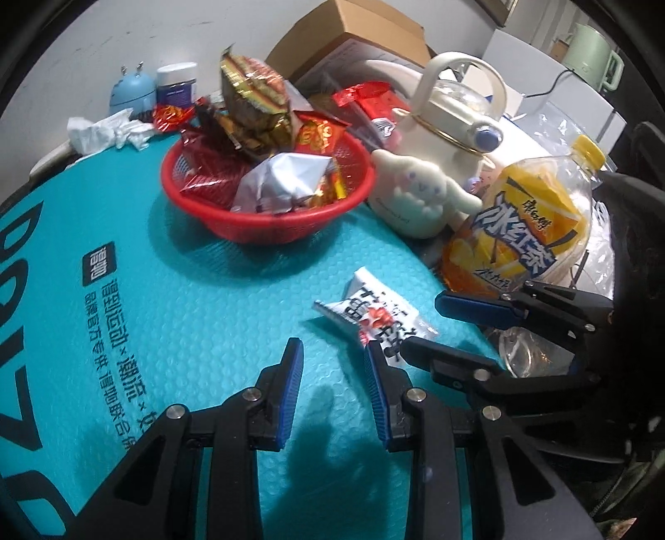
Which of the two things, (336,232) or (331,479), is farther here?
(336,232)

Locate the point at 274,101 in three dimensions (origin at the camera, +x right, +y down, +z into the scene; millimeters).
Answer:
(-36, -115, 131)

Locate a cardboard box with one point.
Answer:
(353, 37)

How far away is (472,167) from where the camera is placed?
7.05 inches

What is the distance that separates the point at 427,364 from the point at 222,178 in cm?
17.8

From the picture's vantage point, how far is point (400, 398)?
0.078 meters

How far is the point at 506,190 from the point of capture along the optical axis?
15.3 cm

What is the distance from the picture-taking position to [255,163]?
0.579ft

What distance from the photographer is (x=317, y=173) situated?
0.512 feet

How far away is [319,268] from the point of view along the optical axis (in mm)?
204

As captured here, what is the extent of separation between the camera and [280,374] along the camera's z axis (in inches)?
3.53

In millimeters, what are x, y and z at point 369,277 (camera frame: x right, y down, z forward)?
(28, -2, 184)

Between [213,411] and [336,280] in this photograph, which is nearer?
[213,411]

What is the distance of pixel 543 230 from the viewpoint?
13.6cm

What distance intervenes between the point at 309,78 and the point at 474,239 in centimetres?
37.6

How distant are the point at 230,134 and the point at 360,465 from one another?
23.4 cm

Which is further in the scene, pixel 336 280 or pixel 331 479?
pixel 336 280

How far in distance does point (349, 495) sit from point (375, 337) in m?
0.104
